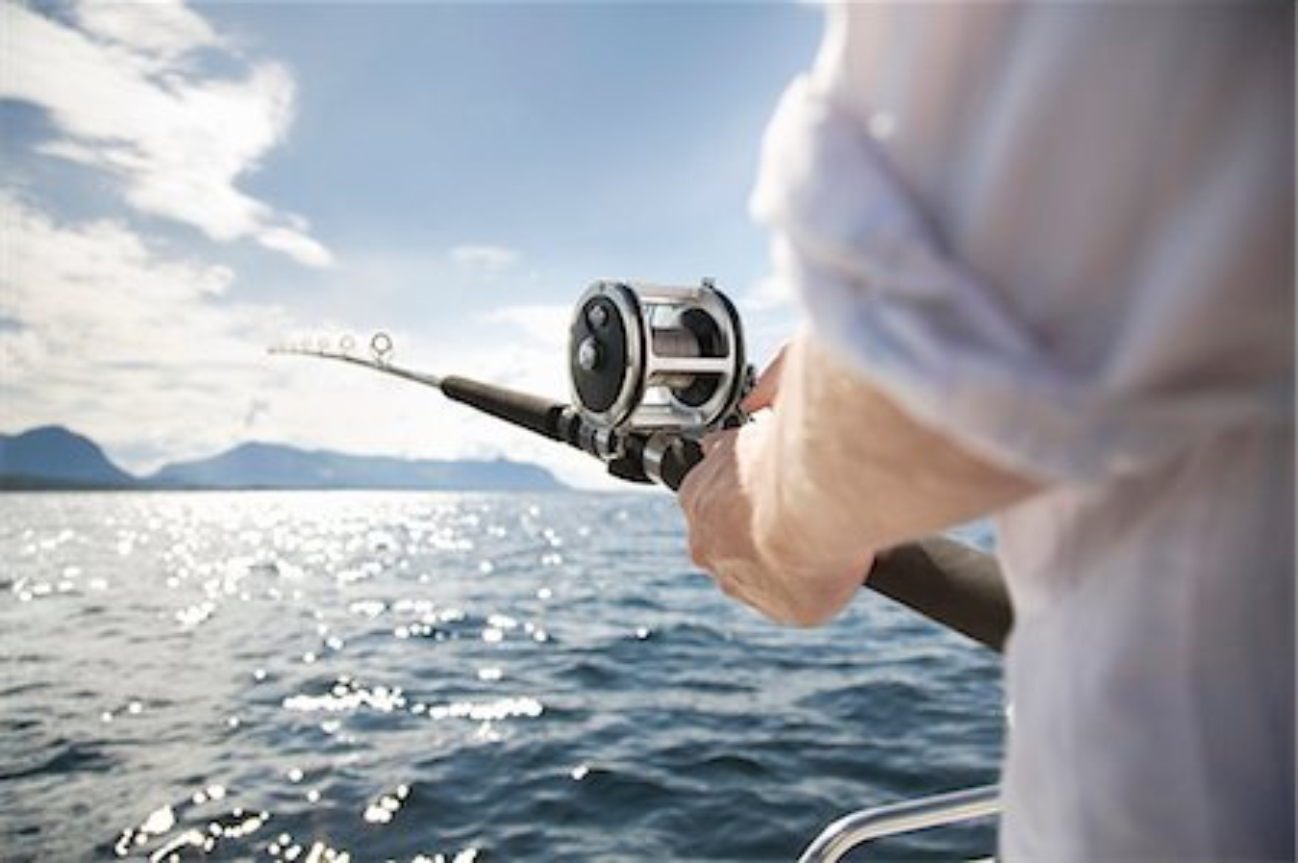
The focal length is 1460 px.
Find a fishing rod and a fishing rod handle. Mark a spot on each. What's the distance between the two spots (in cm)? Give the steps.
Fishing rod: pixel (670, 414), depth ≈ 101.5 cm
Fishing rod handle: pixel (511, 405), depth ≈ 128.0 cm
Difference across the image ≈ 13.5 cm
Depth difference = 128.0 - 101.5 = 26.5 cm
Total distance = √(difference across the image² + depth difference²) = √(13.5² + 26.5²) = 29.7 cm
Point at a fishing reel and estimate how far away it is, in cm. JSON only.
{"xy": [656, 368], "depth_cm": 98.6}
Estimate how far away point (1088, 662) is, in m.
0.559
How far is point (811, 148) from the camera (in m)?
0.547
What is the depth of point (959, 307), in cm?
53.3
